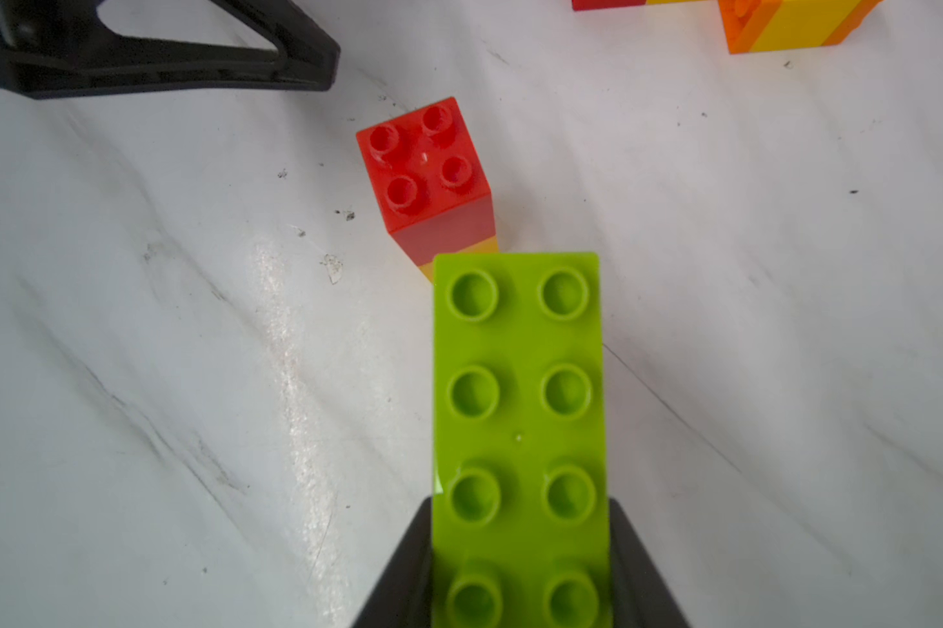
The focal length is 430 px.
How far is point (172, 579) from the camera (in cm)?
17.4
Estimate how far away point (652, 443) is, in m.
0.183
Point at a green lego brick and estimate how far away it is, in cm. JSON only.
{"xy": [521, 501], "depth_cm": 7.6}
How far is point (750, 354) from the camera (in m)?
0.191
